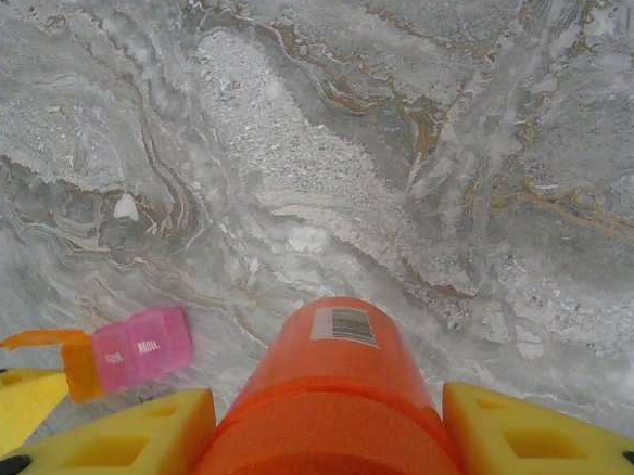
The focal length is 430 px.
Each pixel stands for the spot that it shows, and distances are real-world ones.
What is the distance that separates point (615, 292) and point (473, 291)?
6.1 centimetres

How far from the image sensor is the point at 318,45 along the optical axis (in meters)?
0.25

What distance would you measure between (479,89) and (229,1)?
0.17 m

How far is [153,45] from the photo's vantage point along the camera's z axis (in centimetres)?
28.9

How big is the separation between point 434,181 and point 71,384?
25.3 cm

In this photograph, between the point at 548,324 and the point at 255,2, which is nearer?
the point at 548,324

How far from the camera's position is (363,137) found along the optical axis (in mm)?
236

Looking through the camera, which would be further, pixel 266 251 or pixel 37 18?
pixel 37 18

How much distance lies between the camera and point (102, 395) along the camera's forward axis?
261 mm

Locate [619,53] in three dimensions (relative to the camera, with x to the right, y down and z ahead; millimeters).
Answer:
(141, -86, 198)

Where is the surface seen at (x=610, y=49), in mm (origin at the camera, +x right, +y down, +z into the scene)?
(138, -89, 199)

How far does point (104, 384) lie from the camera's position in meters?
0.26

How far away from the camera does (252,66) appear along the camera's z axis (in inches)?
10.33

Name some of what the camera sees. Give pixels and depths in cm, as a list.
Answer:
- containers (127, 357): 25.1 cm
- orange bottle (339, 364): 8.1 cm

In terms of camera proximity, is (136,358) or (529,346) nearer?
(529,346)

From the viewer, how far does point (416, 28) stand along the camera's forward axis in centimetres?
23.0

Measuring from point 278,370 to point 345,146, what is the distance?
174mm

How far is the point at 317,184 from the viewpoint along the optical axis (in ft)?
0.80
